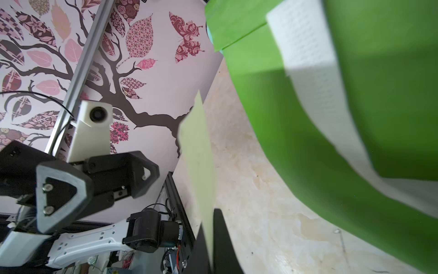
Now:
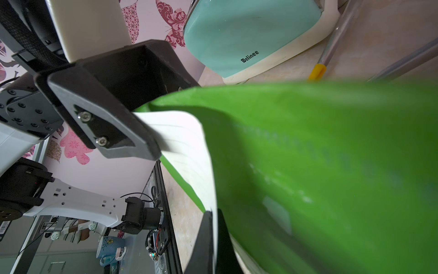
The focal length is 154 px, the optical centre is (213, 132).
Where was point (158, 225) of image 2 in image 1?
[177, 241]
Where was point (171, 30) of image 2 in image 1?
[183, 41]
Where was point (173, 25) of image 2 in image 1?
[185, 36]
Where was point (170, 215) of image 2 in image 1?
[191, 228]
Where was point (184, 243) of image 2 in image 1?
hidden
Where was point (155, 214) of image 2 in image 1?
[173, 228]
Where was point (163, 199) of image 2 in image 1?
[180, 212]
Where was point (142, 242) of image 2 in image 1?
[155, 267]
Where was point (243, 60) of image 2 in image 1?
hidden
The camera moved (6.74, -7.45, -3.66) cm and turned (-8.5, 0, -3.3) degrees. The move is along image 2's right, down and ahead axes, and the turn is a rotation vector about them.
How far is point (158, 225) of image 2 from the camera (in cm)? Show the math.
Same point in image 1: (177, 241)
Lens distortion: small, but non-square pixels can throw off triangulation
Estimated depth ≈ 52.0 cm
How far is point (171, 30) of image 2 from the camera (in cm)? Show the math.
Same point in image 1: (183, 41)
Lens distortion: small, but non-square pixels can throw off triangulation
Estimated depth ≈ 63.7 cm
